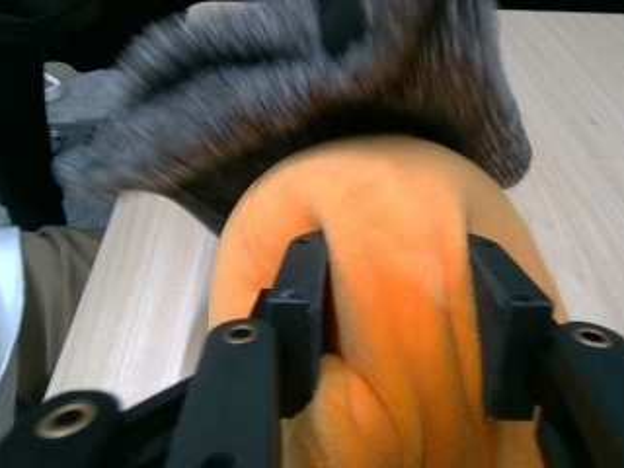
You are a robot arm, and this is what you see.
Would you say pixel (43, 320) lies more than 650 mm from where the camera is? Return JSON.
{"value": false}
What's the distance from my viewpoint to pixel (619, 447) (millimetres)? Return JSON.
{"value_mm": 44}
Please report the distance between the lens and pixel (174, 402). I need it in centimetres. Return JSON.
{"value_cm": 6.6}
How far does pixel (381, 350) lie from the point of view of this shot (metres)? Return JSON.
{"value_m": 0.078}
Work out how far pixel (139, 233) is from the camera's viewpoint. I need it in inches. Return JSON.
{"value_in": 9.5}
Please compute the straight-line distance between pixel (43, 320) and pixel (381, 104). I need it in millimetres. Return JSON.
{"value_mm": 287}
